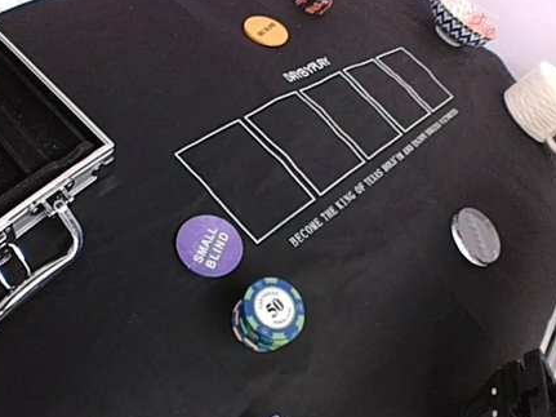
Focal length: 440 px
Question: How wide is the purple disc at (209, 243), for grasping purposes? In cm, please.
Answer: 4.5

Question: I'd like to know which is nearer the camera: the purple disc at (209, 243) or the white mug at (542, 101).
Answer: purple disc

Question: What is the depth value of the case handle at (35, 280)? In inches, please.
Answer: 9.8

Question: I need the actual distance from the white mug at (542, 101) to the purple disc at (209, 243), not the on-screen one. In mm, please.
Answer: 529

